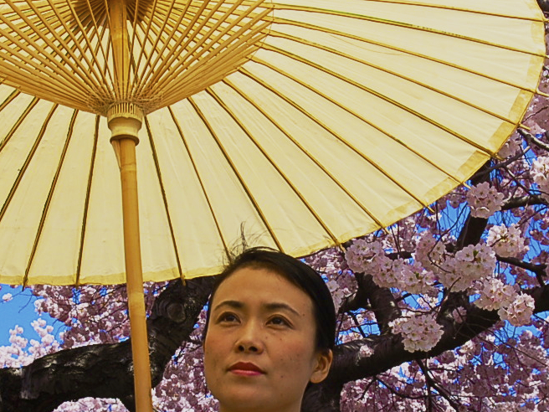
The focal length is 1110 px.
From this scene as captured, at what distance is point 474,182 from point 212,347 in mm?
3783

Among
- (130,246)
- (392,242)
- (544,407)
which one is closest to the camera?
(130,246)

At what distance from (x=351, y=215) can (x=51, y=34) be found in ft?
2.98

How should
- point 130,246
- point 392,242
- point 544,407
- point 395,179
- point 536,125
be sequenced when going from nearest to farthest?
point 130,246 → point 395,179 → point 536,125 → point 392,242 → point 544,407

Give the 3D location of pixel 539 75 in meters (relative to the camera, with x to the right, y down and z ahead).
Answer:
(0.66, -0.32, 2.79)

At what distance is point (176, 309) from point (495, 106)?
2.71 meters

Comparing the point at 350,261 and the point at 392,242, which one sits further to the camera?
the point at 392,242

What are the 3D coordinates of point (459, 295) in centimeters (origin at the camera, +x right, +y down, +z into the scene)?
(100, 48, 598)

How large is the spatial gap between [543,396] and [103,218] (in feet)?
20.5

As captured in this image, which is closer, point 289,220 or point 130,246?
point 130,246

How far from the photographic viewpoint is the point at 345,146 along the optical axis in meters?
2.94

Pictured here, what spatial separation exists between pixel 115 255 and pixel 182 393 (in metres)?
5.79

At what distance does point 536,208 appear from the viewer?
771 centimetres

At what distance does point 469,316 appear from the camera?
591 centimetres

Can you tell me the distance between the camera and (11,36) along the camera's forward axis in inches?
97.4

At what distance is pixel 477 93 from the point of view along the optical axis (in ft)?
9.34

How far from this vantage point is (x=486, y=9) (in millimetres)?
2810

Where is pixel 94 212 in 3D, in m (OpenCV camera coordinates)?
(-0.48, 0.02, 3.02)

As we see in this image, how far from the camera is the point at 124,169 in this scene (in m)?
2.22

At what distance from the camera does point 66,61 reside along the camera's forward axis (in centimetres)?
239

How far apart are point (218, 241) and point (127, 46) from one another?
73 centimetres

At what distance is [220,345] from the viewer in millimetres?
2410

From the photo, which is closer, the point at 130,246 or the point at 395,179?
the point at 130,246
